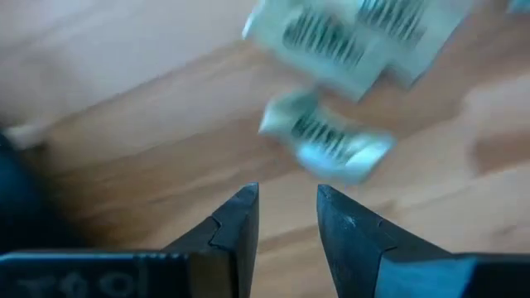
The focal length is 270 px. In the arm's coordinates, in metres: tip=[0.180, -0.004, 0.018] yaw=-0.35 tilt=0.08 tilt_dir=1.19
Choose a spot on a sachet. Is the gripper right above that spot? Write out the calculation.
Sachet: at (332, 145)
Spot straight below the gripper: (286, 172)
Error right in the picture ≈ 0.022 m
Error up in the picture ≈ 0.015 m
Picture right, in the arm's axes = (cos(yaw), sin(yaw)) = (cos(-0.35), sin(-0.35)) = (0.939, -0.343)
Picture up, in the arm's axes = (-sin(yaw), cos(yaw)) = (0.343, 0.939)
Move = error right · picture right + error up · picture up = 0.022 · (0.939, -0.343) + 0.015 · (0.343, 0.939) = (0.026, 0.007) m
New position = tip + move = (0.180, -0.004) + (0.026, 0.007) = (0.206, 0.003) m
Distance to move = √(0.026² + 0.007²) = 0.027 m
Lined up (within 0.02 m)? 0.027 ≥ 0.02, so no
